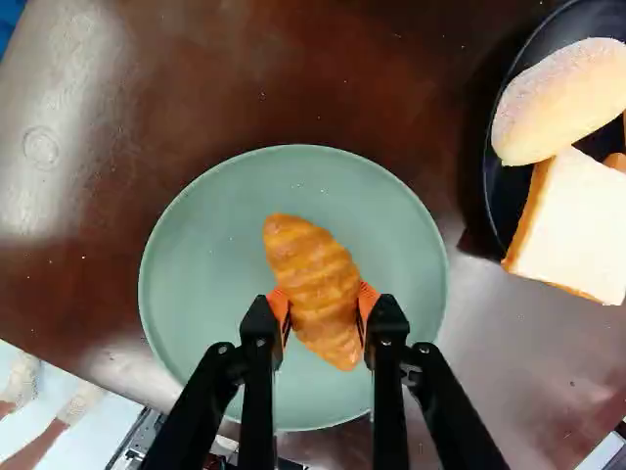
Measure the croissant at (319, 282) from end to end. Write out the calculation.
Physical size ≈ 12.0 cm
Edge pixels: (294, 216), (351, 368)
Size in pixels = sqrt((351 - 294)^2 + (368 - 216)^2) = 162 px
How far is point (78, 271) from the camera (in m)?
0.189
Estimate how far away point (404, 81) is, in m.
0.181
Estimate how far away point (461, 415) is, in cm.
9.0
